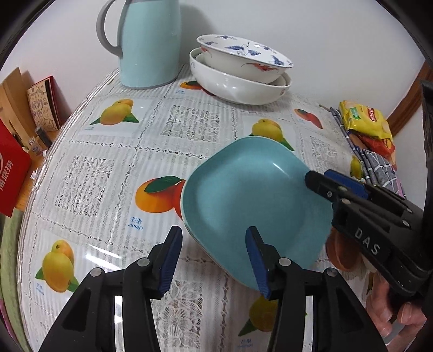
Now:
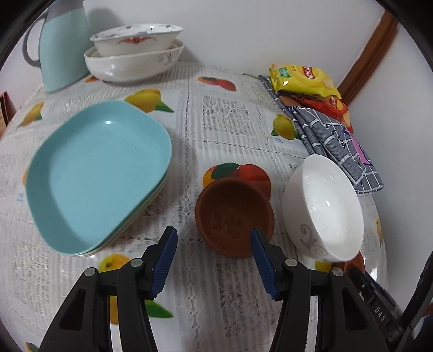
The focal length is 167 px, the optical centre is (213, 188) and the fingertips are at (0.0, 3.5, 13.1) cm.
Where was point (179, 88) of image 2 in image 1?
[290, 123]
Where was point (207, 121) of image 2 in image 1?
[316, 163]
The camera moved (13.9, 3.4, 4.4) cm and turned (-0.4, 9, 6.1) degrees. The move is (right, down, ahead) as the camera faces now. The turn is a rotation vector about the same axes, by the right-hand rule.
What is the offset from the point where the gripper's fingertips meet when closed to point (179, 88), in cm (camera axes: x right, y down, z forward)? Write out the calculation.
Match in image 1: (290, 123)
Lens distortion: too large to triangulate
Estimated depth ≈ 24.2 cm
Right of the camera ≈ -5.7 cm
Down from the camera ≈ -16.9 cm
From the fingertips = (right, down, depth) − fingertips = (-5.7, -16.9, 24.2) − (0.0, 3.5, 13.1) = (-5.7, -20.4, 11.1) cm
Between the fingers? no
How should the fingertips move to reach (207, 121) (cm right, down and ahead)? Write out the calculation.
Match in image 1: (316, 163)
Lens distortion: too large to triangulate
Estimated depth ≈ 22.0 cm
Right of the camera ≈ -0.8 cm
Down from the camera ≈ -9.3 cm
From the fingertips = (right, down, depth) − fingertips = (-0.8, -9.3, 22.0) − (0.0, 3.5, 13.1) = (-0.8, -12.8, 8.9) cm
Between the fingers? no
